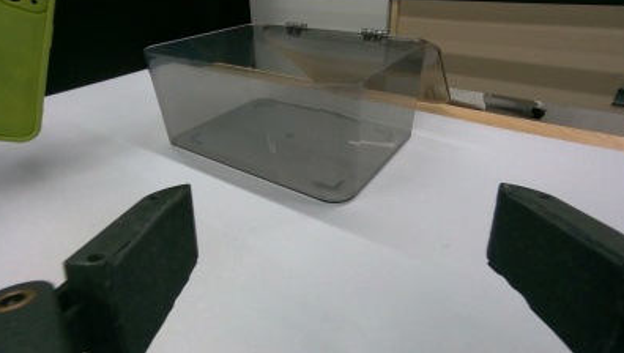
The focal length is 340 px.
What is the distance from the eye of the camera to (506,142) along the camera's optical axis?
1.173 ft

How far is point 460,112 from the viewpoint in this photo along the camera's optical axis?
430 mm

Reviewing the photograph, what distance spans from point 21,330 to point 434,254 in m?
0.22

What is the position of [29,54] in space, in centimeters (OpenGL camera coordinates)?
(-23.4, 10.1, -28.3)

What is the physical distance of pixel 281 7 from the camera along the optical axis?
161.3 cm

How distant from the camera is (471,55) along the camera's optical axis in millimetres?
1322

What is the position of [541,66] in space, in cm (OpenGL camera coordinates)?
(82.3, 39.3, -121.8)

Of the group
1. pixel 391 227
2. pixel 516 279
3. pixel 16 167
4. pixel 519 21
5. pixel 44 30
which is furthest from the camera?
pixel 519 21

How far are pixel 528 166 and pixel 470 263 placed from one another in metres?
0.15

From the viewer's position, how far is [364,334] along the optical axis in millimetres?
180

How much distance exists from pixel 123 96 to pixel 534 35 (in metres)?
1.30

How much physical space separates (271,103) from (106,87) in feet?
1.41

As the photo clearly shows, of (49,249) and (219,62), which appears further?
(219,62)

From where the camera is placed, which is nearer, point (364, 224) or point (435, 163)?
point (364, 224)

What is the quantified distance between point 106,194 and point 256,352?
0.677 ft

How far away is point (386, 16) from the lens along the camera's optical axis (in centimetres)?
139.1

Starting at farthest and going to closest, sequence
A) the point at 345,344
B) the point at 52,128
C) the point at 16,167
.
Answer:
the point at 52,128 > the point at 16,167 > the point at 345,344

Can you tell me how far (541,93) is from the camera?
1.26 meters

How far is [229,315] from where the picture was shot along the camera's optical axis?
0.628 feet

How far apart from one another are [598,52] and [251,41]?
1.24 m

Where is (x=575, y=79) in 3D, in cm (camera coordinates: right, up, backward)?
(91.9, 33.8, -118.1)

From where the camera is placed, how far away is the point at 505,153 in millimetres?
339

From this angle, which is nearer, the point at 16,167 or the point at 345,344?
the point at 345,344
